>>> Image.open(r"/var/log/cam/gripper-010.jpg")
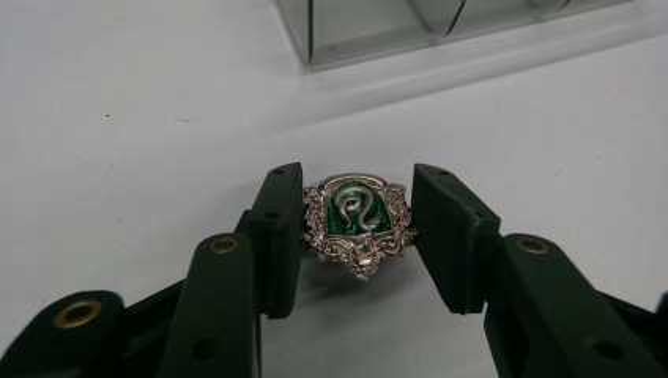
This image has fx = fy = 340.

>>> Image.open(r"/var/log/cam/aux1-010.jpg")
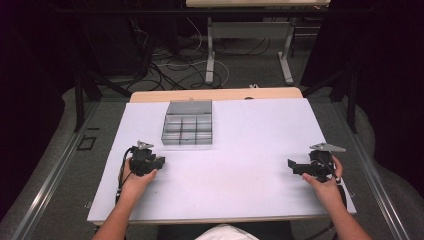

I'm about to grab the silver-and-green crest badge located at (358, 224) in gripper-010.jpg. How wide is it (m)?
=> 0.029 m
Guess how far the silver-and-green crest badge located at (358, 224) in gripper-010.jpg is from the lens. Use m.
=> 0.093 m
